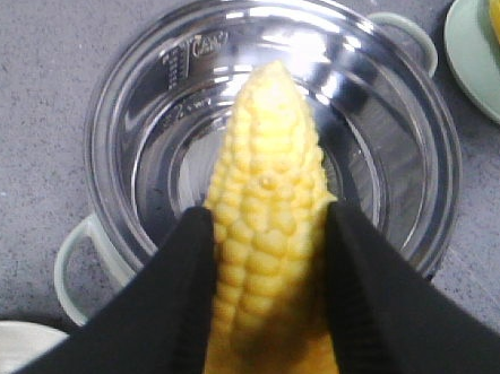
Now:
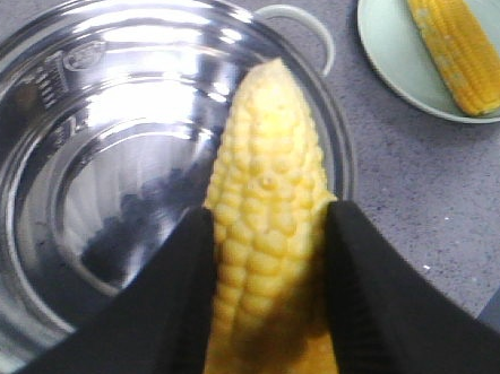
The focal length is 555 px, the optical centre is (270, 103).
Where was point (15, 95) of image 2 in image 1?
[153, 71]
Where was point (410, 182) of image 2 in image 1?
[489, 194]
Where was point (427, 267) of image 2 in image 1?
out of view
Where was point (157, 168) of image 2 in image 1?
hidden
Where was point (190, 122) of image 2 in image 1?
hidden
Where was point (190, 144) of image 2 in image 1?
hidden
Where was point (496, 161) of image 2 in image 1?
out of view
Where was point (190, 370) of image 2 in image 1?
on the gripper
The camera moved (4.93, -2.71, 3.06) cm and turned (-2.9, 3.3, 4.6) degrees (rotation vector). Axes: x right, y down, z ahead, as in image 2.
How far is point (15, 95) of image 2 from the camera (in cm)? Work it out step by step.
In image 1: (153, 71)
Lens distortion: small
Without the rotation = (153, 71) rotated by (2.9, -3.3, -4.6) degrees = (115, 53)
Disparity in x = 115 − 15 = 100 px
Pixels from centre = 115 − 270 = -155 px
Depth = (focal length × move right − pixels from centre × move ahead) / disparity = (555 × 4.93 − (-155) × 3.06) / 100 = (2736.15 − (-474.3)) / 100 = 3210.45 / 100 = 32.1 cm
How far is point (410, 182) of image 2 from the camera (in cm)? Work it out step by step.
In image 1: (489, 194)
Lens distortion: small
Without the rotation = (489, 194) rotated by (2.9, -3.3, -4.6) degrees = (457, 148)
Disparity in x = 457 − 410 = 47 px
Pixels from centre = 457 − 270 = 187 px
Depth = (focal length × move right − pixels from centre × move ahead) / disparity = (555 × 4.93 − 187 × 3.06) / 47 = (2736.15 − 572.22) / 47 = 2163.93 / 47 = 46.0 cm
